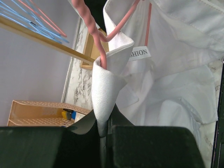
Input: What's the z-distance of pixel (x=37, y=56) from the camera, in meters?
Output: 0.676 m.
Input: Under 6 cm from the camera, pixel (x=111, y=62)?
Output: No.
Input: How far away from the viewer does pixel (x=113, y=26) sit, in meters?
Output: 0.118 m.
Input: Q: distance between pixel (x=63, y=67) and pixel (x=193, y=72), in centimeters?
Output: 67.1 cm.
